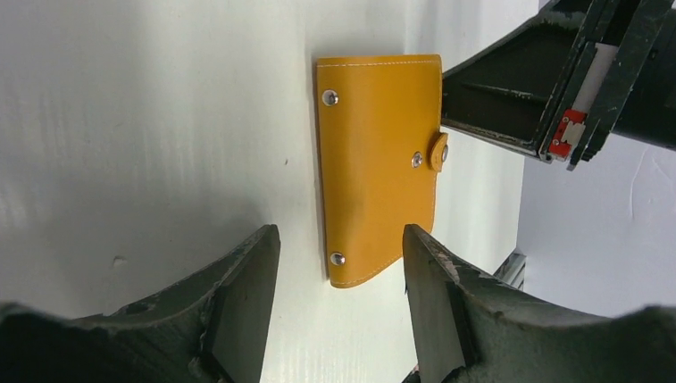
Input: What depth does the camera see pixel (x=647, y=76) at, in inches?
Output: Approximately 6.0 inches
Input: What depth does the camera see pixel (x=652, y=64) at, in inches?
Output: Approximately 5.9 inches
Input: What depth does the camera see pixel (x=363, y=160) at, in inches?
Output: Approximately 6.6 inches
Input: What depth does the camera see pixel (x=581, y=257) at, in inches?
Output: Approximately 23.2 inches
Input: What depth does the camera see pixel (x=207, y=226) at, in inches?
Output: Approximately 5.1 inches
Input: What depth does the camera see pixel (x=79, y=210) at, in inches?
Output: Approximately 3.9 inches
